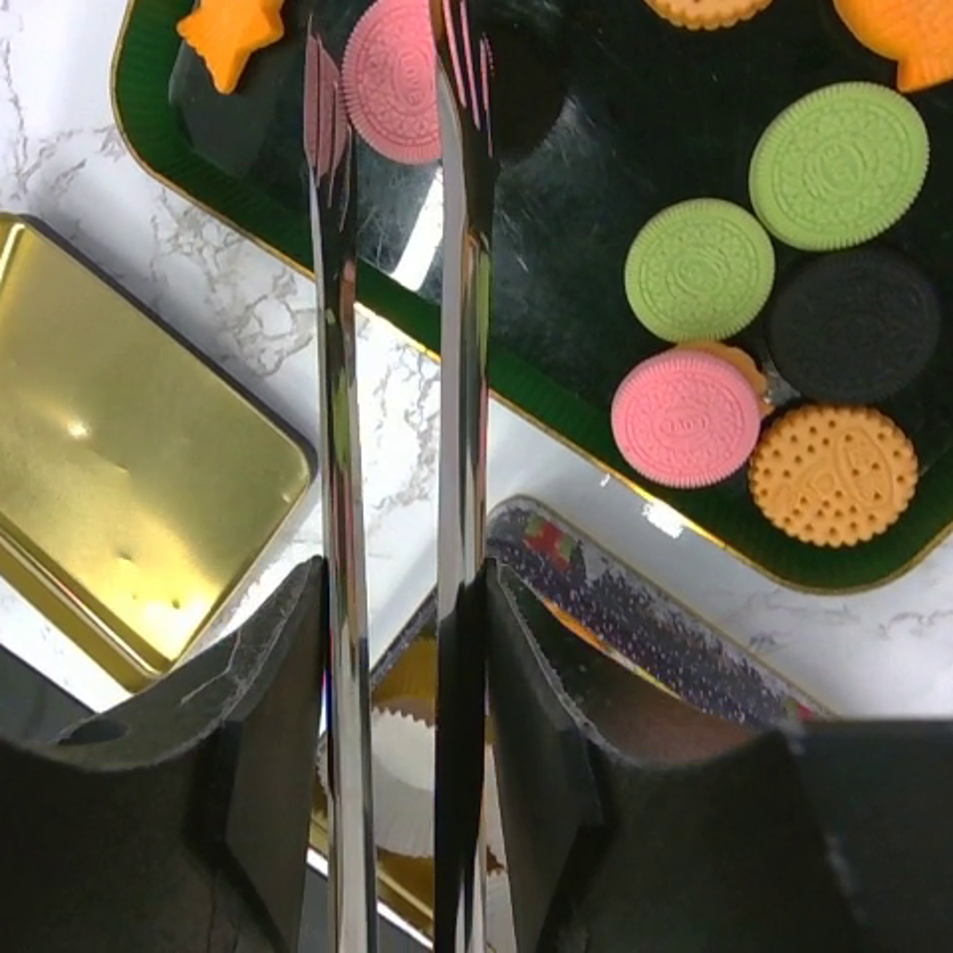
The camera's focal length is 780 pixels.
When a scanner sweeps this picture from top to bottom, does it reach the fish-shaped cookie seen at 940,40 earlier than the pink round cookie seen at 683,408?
yes

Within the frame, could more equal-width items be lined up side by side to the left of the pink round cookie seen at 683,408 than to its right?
yes

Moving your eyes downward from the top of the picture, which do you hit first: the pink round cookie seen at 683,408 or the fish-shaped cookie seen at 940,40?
the fish-shaped cookie

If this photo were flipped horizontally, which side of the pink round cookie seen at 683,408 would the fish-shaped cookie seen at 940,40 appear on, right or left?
left

